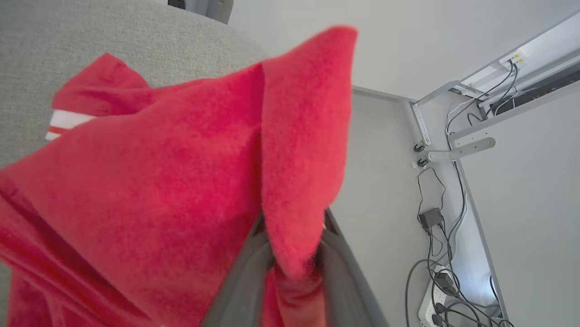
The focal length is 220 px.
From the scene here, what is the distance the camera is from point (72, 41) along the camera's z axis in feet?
0.62

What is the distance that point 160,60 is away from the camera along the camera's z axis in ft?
0.73

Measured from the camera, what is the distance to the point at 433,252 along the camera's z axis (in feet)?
3.30

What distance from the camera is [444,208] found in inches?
43.25

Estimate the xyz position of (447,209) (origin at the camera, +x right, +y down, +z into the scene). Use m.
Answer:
(0.776, 0.222, 1.100)

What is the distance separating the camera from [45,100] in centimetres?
16.1

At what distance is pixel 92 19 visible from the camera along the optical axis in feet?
0.68

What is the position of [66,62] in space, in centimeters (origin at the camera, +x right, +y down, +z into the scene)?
(-18.7, -8.5, 18.0)

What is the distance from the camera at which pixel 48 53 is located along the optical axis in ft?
0.57

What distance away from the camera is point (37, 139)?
15.0 centimetres

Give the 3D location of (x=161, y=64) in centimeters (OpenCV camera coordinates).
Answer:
(-12.8, -10.0, 22.1)

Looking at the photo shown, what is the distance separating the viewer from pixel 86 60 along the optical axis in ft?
0.62
